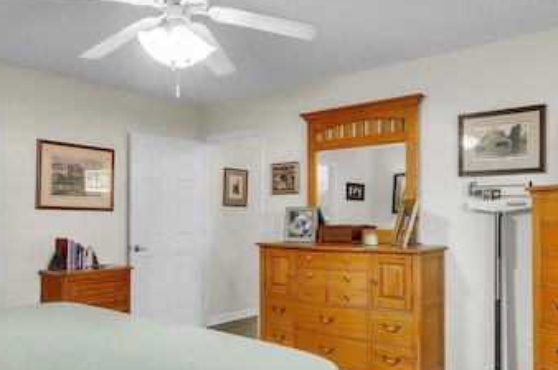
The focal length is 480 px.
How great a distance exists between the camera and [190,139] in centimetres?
539

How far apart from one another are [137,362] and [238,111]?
369cm

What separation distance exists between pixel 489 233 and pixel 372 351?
1188 millimetres

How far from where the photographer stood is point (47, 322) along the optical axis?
223 centimetres

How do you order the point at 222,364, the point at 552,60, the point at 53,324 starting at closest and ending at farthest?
1. the point at 222,364
2. the point at 53,324
3. the point at 552,60

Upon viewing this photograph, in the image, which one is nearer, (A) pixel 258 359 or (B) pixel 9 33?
(A) pixel 258 359

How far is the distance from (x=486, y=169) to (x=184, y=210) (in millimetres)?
3139

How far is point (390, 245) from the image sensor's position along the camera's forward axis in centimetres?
361

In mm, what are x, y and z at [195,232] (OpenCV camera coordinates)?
(-912, 533, 5347)

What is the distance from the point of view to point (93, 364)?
5.33ft

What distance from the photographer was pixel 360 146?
4075mm

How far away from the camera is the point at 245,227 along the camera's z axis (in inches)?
235

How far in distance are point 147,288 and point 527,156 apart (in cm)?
362

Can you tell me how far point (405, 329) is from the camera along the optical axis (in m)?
3.26

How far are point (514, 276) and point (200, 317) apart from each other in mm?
3329

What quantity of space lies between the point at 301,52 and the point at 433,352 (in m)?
2.40

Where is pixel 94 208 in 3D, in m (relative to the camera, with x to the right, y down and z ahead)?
(-1.69, 0.23, 4.53)

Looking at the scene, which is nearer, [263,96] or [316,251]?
[316,251]

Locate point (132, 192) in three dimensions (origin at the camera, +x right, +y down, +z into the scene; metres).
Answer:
(-1.42, 0.09, 4.78)

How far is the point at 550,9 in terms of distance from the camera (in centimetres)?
285

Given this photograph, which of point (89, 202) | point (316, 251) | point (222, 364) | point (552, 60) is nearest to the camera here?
point (222, 364)

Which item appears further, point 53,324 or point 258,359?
point 53,324

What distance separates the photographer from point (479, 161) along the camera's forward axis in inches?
136
